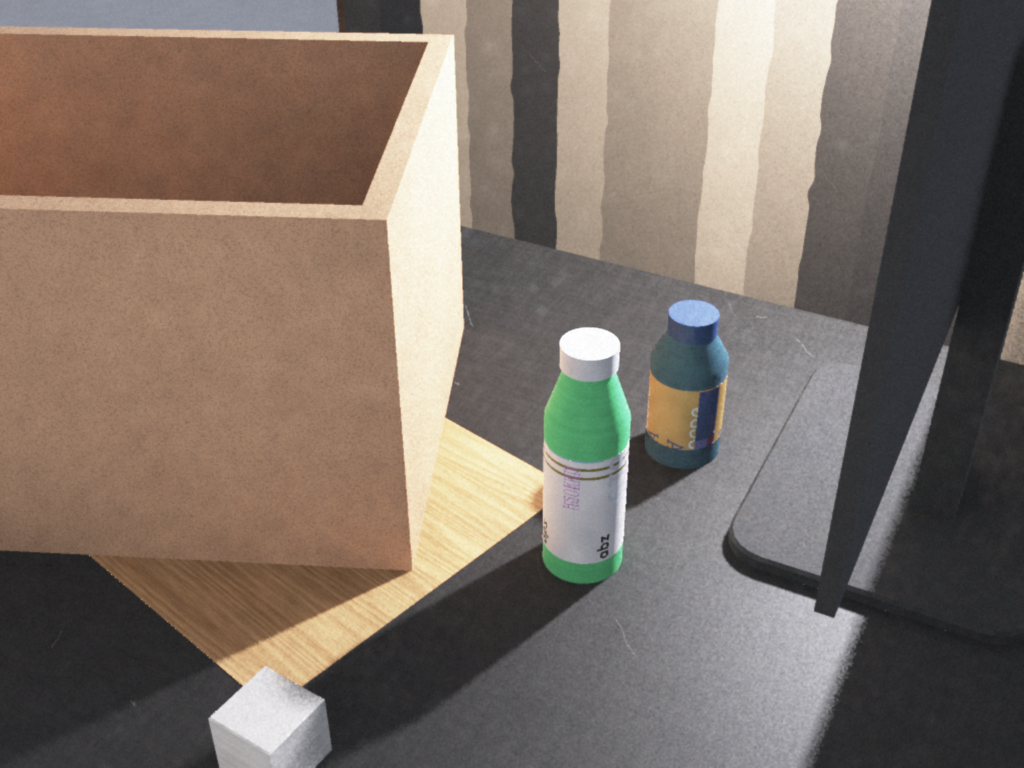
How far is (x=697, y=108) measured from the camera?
1114 millimetres

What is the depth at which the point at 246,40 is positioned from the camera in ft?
2.491

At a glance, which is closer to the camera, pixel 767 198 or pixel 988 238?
pixel 988 238

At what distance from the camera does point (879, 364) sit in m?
0.390

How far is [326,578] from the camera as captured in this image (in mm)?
668

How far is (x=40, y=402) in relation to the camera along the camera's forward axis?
625 mm

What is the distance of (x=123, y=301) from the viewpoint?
584 mm

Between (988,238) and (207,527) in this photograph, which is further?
(207,527)

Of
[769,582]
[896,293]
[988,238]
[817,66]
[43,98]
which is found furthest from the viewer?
[817,66]

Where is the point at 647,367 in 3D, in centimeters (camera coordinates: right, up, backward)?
(9.6, 1.2, -84.1)

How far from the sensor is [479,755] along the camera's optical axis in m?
0.569

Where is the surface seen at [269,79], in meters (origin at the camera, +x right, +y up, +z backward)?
(-0.157, 0.198, -0.773)

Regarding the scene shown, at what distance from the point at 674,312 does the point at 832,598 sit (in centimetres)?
28.9

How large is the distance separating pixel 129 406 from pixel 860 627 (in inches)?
15.89

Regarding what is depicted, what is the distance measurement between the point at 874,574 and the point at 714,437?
135mm

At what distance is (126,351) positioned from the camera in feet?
1.974

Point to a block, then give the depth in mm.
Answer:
(271, 725), 538 mm

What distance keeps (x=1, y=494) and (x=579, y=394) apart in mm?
330
